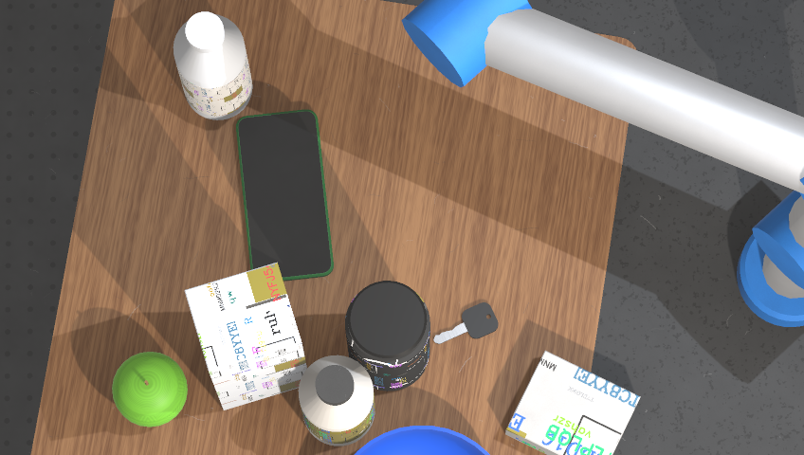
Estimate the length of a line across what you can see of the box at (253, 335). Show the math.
Real size: about 7.2 cm
Opposite edges: (203, 350), (295, 323)
Size in pixels = sqrt((295 - 203)^2 + (350 - 323)^2) = 96 px
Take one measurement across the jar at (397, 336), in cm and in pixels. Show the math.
Real size: about 6.5 cm
Opposite edges: (346, 336), (429, 336)
Size in pixels = 429 - 346 = 83 px
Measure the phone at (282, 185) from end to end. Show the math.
Real size: about 14.1 cm
Opposite edges: (275, 113), (293, 280)
Size in pixels = sqrt((293 - 275)^2 + (280 - 113)^2) = 168 px
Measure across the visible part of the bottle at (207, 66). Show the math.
Real size: about 5.5 cm
Opposite edges: (179, 74), (246, 57)
Size in pixels = sqrt((246 - 179)^2 + (74 - 57)^2) = 69 px
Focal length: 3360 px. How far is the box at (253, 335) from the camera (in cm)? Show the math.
Depth = focal length * real size / size in pixels = 3360 * 7.2 / 96 = 252.0 cm
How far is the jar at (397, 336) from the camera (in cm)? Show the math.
Depth = focal length * real size / size in pixels = 3360 * 6.5 / 83 = 263.1 cm
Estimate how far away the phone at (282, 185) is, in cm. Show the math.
Depth = focal length * real size / size in pixels = 3360 * 14.1 / 168 = 282.0 cm
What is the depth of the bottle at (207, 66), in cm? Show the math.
Depth = focal length * real size / size in pixels = 3360 * 5.5 / 69 = 267.8 cm
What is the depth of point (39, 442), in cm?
272.7
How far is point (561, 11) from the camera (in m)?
2.798
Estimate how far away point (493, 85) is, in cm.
278.5
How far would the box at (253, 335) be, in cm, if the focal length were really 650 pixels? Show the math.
Depth = focal length * real size / size in pixels = 650 * 7.2 / 96 = 48.8 cm
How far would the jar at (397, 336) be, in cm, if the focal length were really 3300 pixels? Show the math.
Depth = focal length * real size / size in pixels = 3300 * 6.5 / 83 = 258.4 cm
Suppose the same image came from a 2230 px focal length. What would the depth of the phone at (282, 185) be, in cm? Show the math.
Depth = focal length * real size / size in pixels = 2230 * 14.1 / 168 = 187.2 cm
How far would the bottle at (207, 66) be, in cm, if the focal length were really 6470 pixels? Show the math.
Depth = focal length * real size / size in pixels = 6470 * 5.5 / 69 = 515.7 cm
